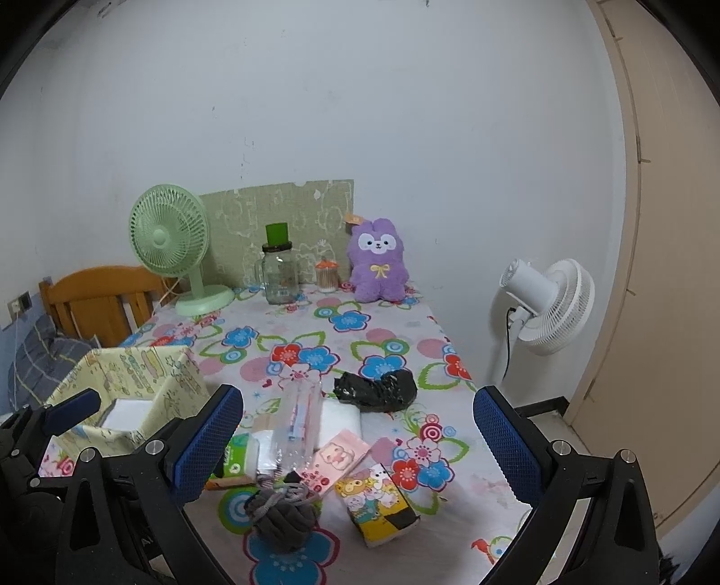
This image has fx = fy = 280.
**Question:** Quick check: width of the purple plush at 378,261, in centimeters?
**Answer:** Around 12.8 centimeters

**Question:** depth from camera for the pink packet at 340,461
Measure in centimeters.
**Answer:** Around 24.6 centimeters

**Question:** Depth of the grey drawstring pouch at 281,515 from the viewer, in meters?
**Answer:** Around 0.174 meters

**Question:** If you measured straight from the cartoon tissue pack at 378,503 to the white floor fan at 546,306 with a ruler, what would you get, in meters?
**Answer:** Around 0.666 meters

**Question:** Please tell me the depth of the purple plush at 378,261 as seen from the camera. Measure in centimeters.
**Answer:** Around 63.1 centimeters

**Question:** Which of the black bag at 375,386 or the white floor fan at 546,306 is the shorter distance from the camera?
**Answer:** The black bag

